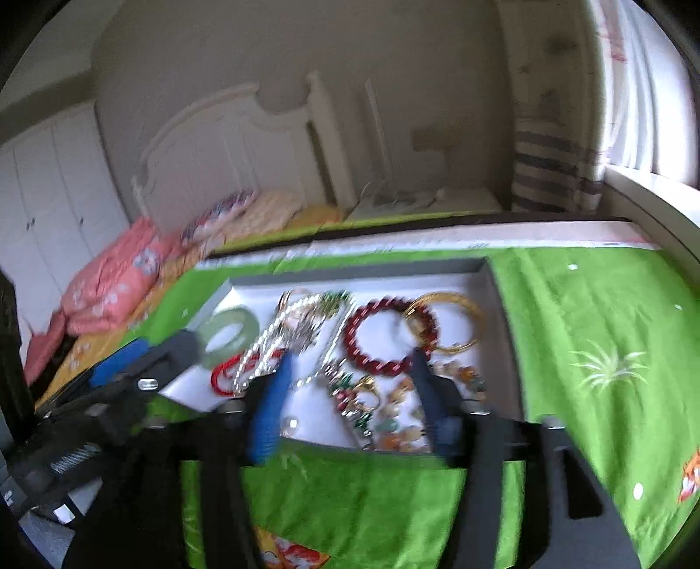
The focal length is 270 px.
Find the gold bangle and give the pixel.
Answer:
(455, 320)

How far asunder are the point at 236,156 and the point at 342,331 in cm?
116.6

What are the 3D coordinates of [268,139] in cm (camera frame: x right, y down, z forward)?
(-34.9, -63.0, 96.9)

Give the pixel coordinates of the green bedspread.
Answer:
(590,333)

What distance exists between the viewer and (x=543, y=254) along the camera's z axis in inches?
9.77

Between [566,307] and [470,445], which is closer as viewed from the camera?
[470,445]

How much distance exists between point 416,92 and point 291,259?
2.659ft

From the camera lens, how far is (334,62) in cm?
73.2

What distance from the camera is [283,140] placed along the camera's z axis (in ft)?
3.153

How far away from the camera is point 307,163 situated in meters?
0.999

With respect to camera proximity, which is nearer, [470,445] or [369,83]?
[470,445]

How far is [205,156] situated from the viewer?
108.3 cm

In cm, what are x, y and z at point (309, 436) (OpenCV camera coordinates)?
(-2.8, 9.6, 15.6)

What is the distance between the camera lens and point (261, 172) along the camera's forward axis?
107.0 cm

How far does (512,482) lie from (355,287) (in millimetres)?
217

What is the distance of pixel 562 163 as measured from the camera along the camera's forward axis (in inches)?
18.22

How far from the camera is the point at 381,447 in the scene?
0.136m

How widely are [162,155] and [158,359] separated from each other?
1659 millimetres

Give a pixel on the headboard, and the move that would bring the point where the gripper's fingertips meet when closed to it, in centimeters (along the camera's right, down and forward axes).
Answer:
(228, 144), offset (-57.2, -70.5, 88.8)

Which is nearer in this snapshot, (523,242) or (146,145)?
(523,242)

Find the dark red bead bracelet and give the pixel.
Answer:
(389,335)

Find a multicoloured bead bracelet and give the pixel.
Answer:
(407, 419)
